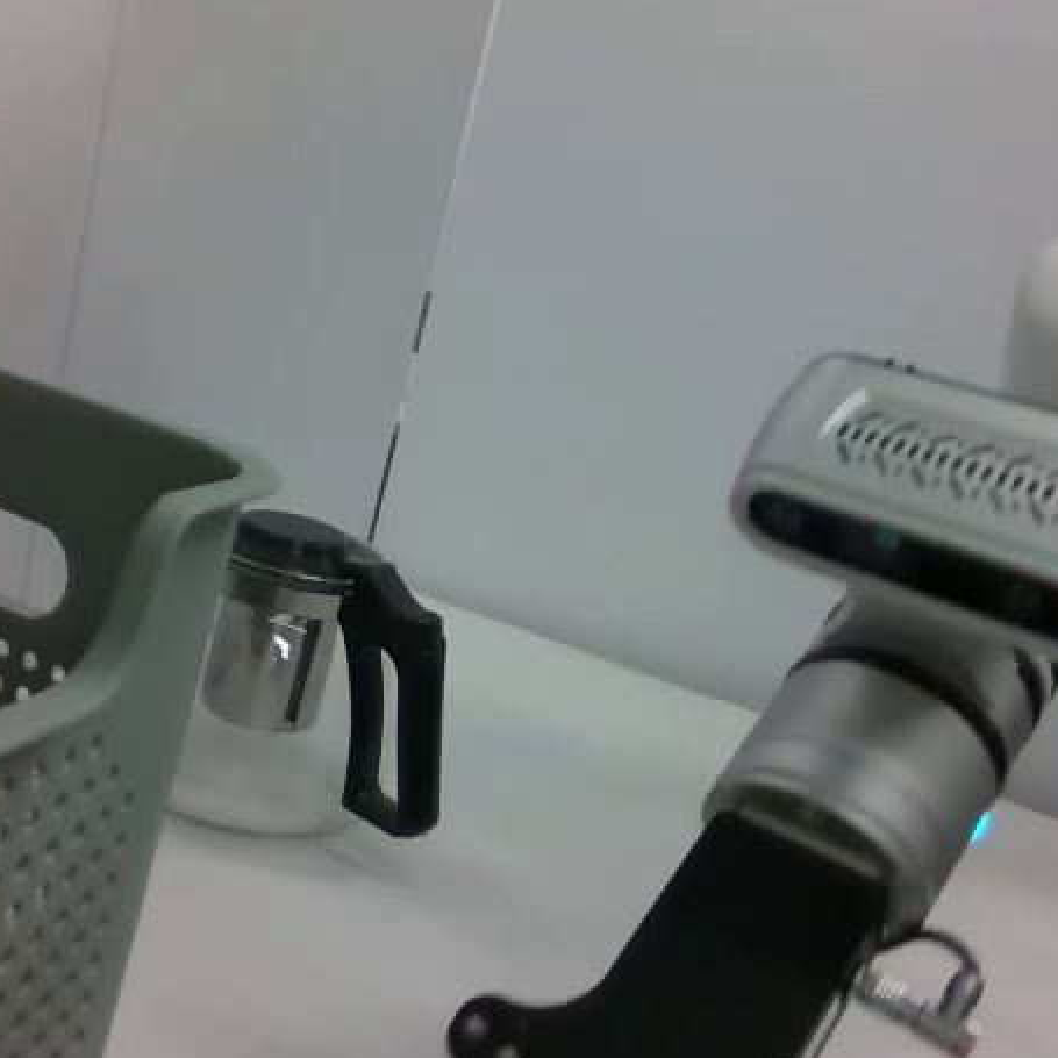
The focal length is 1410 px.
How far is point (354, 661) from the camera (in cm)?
56.9
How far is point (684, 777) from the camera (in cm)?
76.3
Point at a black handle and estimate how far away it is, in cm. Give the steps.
Position in the image: (384, 619)
Edges: (392, 566), (392, 835)
Size in pixels = 835 - 566 = 269 px
True size: about 10.8 cm
Distance = focal length * true size / size in pixels = 1410 * 10.8 / 269 = 56.6 cm
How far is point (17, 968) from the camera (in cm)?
29.3
